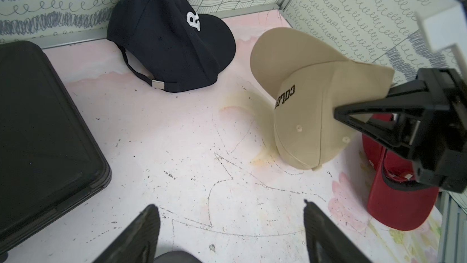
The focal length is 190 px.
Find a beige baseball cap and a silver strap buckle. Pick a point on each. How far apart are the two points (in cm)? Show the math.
Beige baseball cap: at (309, 106), depth ≈ 25.0 cm
Silver strap buckle: at (157, 84), depth ≈ 31.8 cm
Gap across the image ≈ 23.1 cm
Depth gap = 31.8 - 25.0 = 6.8 cm
Distance = √(gap across the image² + depth gap²) = √(23.1² + 6.8²) = 24.1 cm
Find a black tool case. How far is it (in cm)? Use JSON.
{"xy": [24, 124], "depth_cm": 18.8}
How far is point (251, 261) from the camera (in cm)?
27.0
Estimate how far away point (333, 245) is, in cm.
6.8
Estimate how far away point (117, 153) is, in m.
0.265
